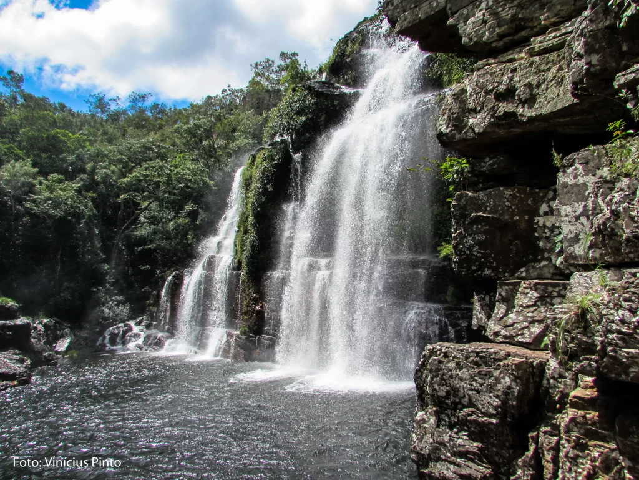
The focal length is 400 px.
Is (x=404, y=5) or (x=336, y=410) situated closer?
(x=404, y=5)

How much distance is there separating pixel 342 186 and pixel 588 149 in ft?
37.4

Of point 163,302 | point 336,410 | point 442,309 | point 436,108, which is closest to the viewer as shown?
point 336,410

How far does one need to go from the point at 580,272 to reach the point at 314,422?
17.2ft

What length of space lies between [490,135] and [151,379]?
420 inches

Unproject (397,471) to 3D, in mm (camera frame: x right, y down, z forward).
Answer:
(1051, 3104, 5426)

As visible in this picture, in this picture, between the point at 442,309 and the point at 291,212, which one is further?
the point at 291,212

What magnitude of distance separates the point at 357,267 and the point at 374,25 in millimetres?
13238

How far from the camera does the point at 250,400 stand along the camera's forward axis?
29.0ft

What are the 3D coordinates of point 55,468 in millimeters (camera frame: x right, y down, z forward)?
(-4033, 3481, 6168)

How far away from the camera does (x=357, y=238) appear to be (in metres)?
13.2

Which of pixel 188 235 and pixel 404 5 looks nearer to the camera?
pixel 404 5

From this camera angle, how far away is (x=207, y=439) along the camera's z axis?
6832 mm

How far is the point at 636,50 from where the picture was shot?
342 cm

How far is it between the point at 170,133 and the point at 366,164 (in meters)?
32.3

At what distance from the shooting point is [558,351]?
3.61 m

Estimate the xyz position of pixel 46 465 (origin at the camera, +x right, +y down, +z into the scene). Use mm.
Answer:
(-4227, 3483, 6258)

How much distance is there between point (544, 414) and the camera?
367 cm

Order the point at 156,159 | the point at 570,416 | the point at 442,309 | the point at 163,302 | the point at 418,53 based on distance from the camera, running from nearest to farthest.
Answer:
the point at 570,416, the point at 442,309, the point at 418,53, the point at 163,302, the point at 156,159

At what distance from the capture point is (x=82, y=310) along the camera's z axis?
20.7 meters

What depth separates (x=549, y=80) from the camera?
174 inches

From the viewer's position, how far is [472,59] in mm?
10766

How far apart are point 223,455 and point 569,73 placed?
6.72 meters
